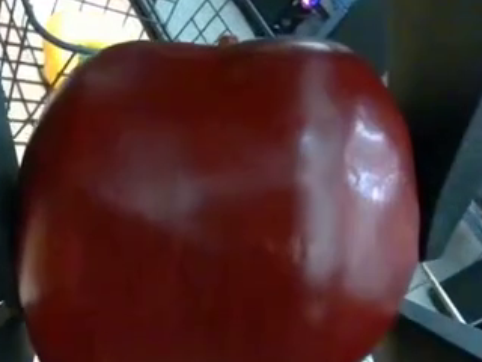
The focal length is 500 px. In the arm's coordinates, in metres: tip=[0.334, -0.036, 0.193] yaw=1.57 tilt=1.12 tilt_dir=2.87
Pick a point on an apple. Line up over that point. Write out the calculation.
Apple: pixel (214, 257)
Going straight down, the gripper lands at: (217, 323)
Error right in the image ≈ -0.025 m
Error up in the image ≈ -0.015 m, after correcting for the viewing angle (in raw pixels, the point is above the landing spot)
Image right, in the arm's axes = (cos(yaw), sin(yaw)) = (cos(1.57), sin(1.57)) = (0.001, 1.000)
Image up, in the arm's axes = (-sin(yaw), cos(yaw)) = (-1.000, 0.001)
Move = error right · image right + error up · image up = -0.025 · (0.001, 1.000) + (-0.015) · (-1.000, 0.001) = (0.015, -0.025) m
Goal = tip + move = (0.334, -0.036) + (0.015, -0.025) = (0.349, -0.061) m
Length of the move = √(0.015² + (-0.025)²) = 0.029 m
Lined up to begin with (within 0.02 m)? 0.029 ≥ 0.02, so no
